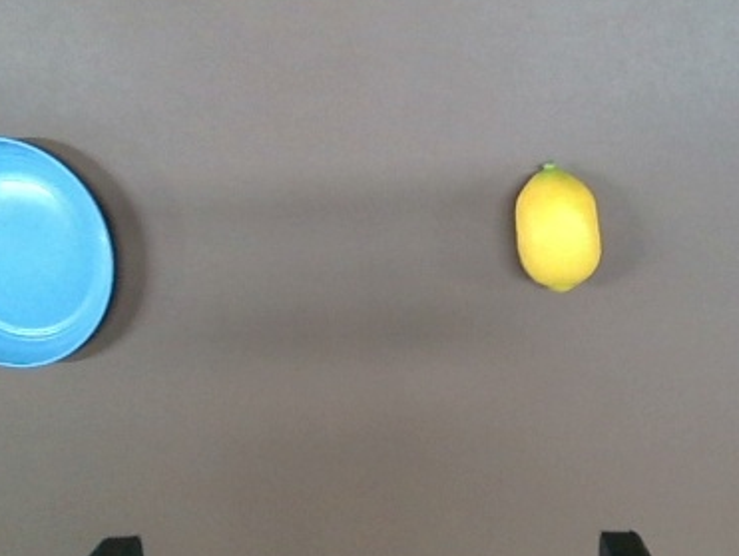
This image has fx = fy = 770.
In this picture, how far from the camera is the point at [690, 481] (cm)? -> Its depth is about 60.0 centimeters.
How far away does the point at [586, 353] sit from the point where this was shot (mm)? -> I'd estimate 596 millimeters.
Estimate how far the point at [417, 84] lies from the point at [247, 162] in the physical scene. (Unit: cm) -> Looks like 15.0 centimeters.
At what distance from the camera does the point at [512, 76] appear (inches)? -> Close to 22.1 inches.
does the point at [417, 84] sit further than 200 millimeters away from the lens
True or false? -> true
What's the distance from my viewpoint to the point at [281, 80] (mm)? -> About 602 millimeters.
